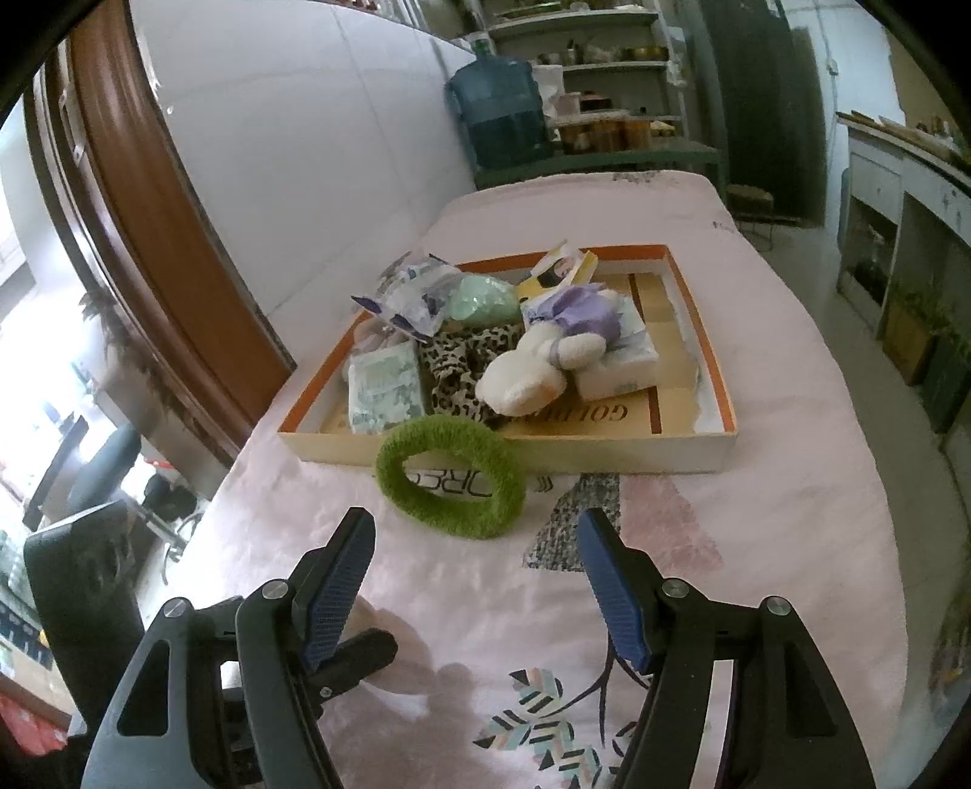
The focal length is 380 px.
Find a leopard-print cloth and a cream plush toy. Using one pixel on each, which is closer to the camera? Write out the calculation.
Leopard-print cloth: pixel (456, 360), depth ≈ 25.1 cm
Cream plush toy: pixel (524, 379), depth ≈ 19.5 cm
Depths: 19.5 < 25.1
Closer: cream plush toy
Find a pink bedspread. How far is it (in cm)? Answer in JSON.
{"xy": [497, 623], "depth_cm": 15.7}
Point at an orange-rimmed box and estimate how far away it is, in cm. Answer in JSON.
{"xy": [692, 423], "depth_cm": 19.7}
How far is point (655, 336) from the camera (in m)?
0.251
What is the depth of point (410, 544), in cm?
19.9
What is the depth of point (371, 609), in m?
0.162
